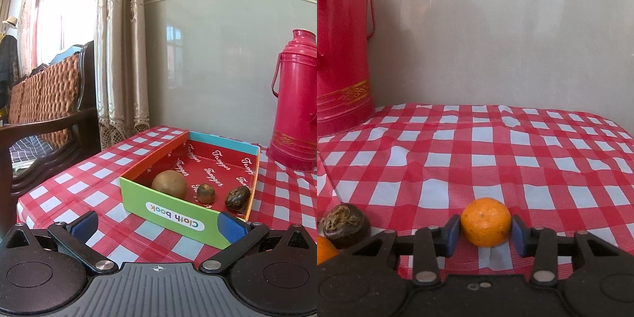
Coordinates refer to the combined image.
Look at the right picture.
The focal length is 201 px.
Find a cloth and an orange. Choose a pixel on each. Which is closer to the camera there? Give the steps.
Cloth: at (491, 156), depth ≈ 25.3 cm
Orange: at (486, 221), depth ≈ 12.2 cm
Comparison: 12.2 < 25.3
Closer to the camera: orange
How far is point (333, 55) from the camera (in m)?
0.205
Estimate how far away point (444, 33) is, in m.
0.326
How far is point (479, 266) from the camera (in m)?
0.136
